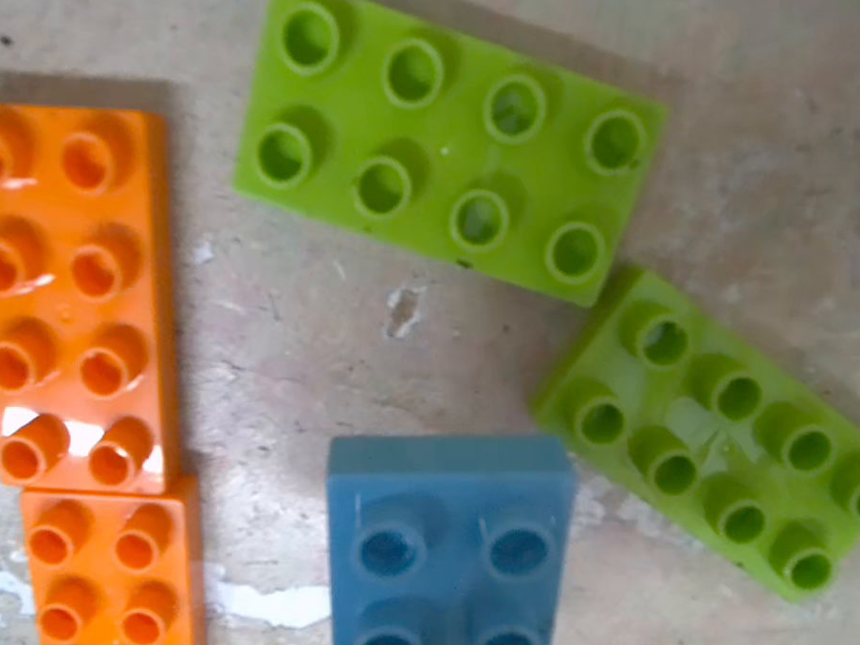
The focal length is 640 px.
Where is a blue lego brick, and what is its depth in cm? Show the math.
Pixel: (450, 513)
Opposite edges: (333, 635), (552, 634)
Size in the image = √((552 − 333)² + (635 − 634)²) = 219 px
Actual size ≈ 3.0 cm
Depth = focal length × actual size / size in the image = 640 × 3.0 / 219 = 8.8 cm
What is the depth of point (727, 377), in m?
0.11
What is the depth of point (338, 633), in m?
0.09
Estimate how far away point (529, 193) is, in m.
0.10
